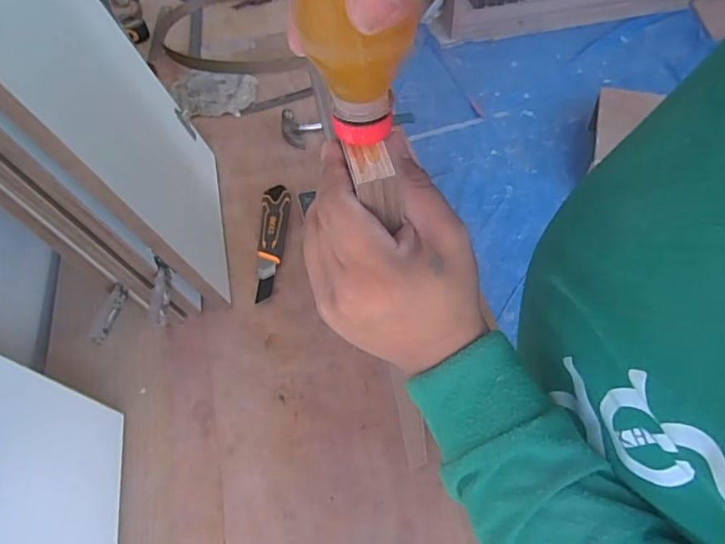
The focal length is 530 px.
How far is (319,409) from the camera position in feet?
2.17

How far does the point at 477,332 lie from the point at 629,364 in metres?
0.07

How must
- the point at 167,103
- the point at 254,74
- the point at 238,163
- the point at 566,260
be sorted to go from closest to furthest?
the point at 566,260 < the point at 167,103 < the point at 238,163 < the point at 254,74

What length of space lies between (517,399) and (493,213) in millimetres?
1492

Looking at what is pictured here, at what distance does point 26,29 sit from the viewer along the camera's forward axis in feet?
2.27

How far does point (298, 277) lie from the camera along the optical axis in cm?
78.9

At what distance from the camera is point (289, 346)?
72.0 cm

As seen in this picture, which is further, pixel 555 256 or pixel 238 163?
pixel 238 163

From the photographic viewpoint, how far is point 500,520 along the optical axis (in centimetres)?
25.9

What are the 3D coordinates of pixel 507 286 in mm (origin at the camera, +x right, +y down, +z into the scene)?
(421, 43, 1525)

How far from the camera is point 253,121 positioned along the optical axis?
3.274 ft

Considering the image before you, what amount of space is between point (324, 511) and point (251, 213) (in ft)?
1.60

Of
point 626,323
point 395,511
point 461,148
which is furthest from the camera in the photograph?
point 461,148

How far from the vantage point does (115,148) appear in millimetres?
808

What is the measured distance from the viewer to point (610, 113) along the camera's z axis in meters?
1.73

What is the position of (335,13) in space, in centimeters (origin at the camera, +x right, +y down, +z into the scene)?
(-1.0, -9.5, 19.3)

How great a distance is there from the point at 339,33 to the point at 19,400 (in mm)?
613

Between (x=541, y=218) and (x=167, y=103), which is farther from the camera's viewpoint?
(x=541, y=218)

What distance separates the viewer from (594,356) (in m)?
0.27

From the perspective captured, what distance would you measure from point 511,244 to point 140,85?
116.6 cm

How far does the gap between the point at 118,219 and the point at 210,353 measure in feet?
0.74

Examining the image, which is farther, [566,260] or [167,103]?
[167,103]

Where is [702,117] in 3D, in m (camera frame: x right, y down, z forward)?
(0.147, -0.067, 0.228)
